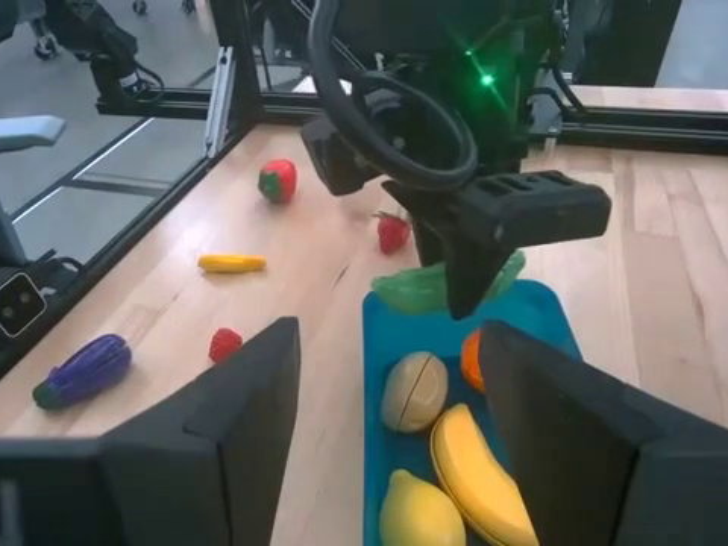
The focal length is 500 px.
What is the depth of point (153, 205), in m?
0.59
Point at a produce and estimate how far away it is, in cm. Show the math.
Pixel: (422, 522)
Edges: (382, 508), (455, 508)
Size in the image = 455 - 382 = 73 px
Physical size: about 3.8 cm
Depth = focal length * physical size / size in the image = 500 * 3.8 / 73 = 26.0 cm
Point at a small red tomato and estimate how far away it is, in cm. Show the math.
Pixel: (276, 176)
Edges: (277, 160), (277, 202)
Size in the image = 202 - 160 = 42 px
Physical size: about 4.7 cm
Depth = focal length * physical size / size in the image = 500 * 4.7 / 42 = 56.0 cm
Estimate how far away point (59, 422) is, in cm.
37.0
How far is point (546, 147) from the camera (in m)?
0.60
